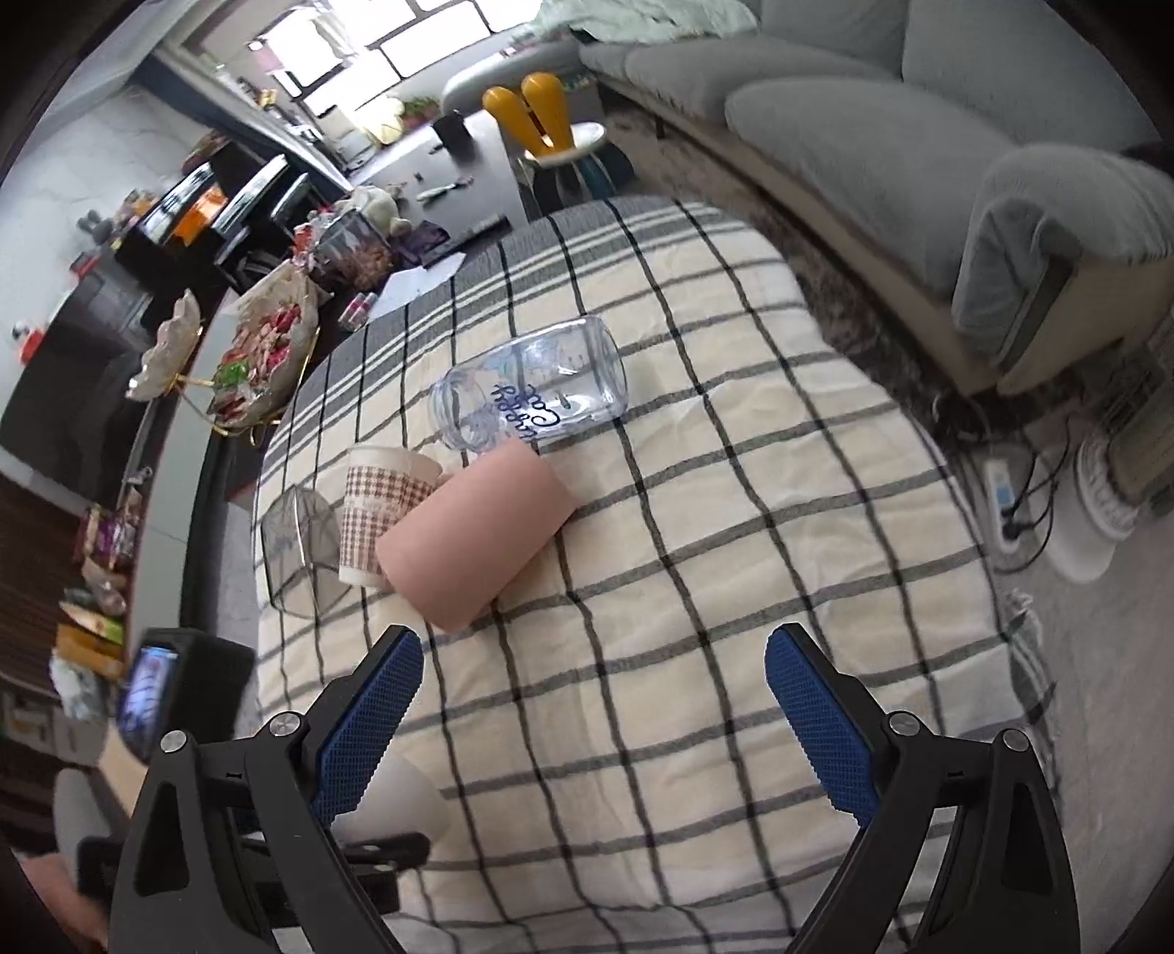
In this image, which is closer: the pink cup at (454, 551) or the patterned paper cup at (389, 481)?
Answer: It looks like the pink cup is nearer.
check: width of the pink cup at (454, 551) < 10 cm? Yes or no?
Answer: Yes
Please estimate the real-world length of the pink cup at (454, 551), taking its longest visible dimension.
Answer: Probably 105 mm.
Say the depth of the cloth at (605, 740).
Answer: The camera is 225 mm from the cloth at (605, 740).
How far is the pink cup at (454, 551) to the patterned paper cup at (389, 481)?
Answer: 83 mm or so.
